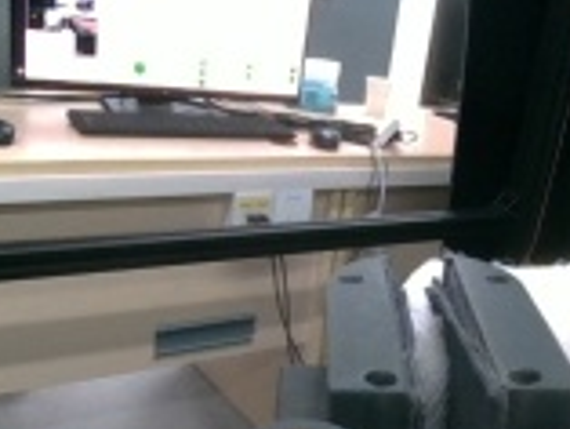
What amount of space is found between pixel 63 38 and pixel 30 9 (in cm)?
7.6

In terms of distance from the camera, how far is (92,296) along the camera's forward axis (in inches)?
54.76

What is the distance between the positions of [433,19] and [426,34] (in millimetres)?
82

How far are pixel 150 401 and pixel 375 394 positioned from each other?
1.959 meters

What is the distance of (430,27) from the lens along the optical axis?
13.451ft

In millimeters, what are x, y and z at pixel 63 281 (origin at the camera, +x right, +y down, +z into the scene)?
(-374, 116, 1355)

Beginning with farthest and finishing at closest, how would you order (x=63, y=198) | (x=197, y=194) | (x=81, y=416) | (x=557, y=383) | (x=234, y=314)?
(x=81, y=416), (x=234, y=314), (x=197, y=194), (x=63, y=198), (x=557, y=383)

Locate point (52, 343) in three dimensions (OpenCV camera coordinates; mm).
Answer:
(-401, 226, 1377)

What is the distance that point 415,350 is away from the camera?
0.101 m

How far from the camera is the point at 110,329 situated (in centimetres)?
142.7

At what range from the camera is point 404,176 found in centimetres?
161.6

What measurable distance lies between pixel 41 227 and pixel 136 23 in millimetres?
514

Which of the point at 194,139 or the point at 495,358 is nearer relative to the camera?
the point at 495,358

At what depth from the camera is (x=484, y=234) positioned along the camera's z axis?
1.373m

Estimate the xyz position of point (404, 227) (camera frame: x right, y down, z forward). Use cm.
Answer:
(19.2, 2.1, 124.1)

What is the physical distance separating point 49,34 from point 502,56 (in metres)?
0.831

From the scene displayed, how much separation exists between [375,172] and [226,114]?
34.0 centimetres

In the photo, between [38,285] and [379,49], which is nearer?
[38,285]

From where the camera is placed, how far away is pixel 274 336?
5.345ft

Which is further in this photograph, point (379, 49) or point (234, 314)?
point (379, 49)

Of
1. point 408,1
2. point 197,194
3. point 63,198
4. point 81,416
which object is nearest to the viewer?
point 63,198

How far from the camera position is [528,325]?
0.090 metres

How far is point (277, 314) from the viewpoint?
5.291 ft
